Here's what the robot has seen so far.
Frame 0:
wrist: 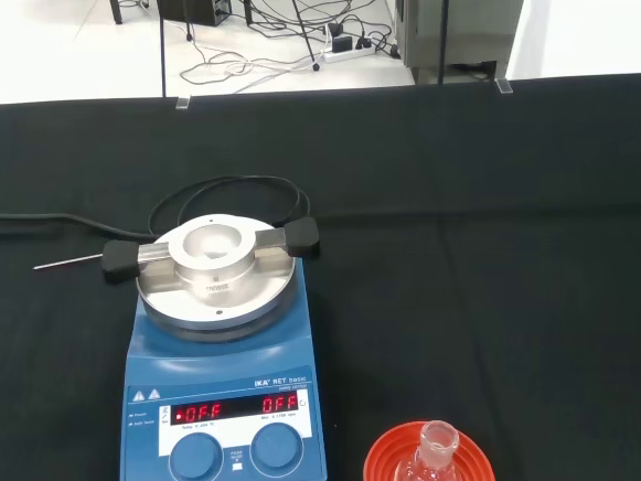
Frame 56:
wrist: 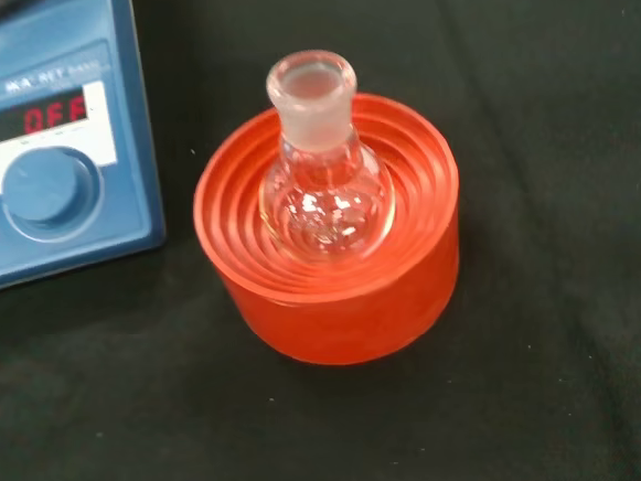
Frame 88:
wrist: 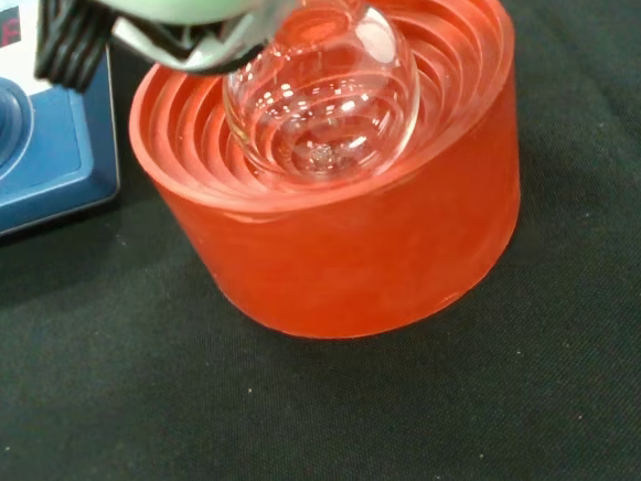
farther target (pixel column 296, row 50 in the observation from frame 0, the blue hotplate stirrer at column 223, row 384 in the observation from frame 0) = pixel column 296, row 50 in the observation from frame 0
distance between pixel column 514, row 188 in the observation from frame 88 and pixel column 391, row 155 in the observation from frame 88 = 3.4 cm
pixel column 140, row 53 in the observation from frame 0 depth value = 276.7 cm
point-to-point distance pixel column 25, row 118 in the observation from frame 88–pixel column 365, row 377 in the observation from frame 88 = 13.4 cm
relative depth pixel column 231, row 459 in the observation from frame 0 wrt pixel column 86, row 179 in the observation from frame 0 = -35.6 cm
